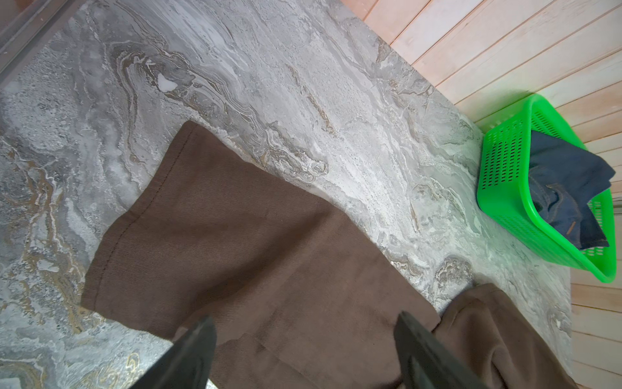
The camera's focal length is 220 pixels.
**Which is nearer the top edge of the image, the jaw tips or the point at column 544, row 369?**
the jaw tips

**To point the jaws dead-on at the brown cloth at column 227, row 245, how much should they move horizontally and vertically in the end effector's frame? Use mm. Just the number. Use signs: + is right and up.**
[-87, -71]

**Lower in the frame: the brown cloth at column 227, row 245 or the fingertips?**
the fingertips

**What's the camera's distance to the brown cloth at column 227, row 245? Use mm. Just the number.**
256

